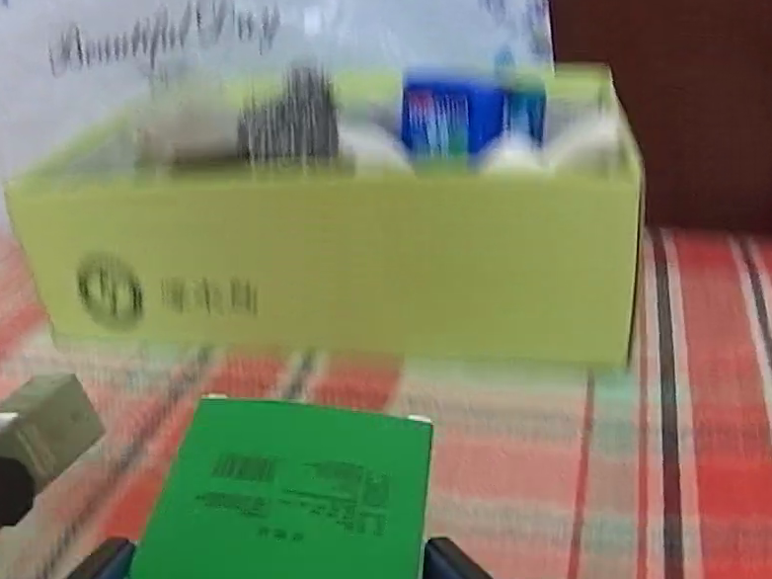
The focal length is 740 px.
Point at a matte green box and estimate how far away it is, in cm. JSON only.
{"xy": [285, 534], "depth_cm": 13.5}
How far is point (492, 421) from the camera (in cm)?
27.3
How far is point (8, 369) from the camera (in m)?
0.36
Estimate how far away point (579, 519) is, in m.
0.23
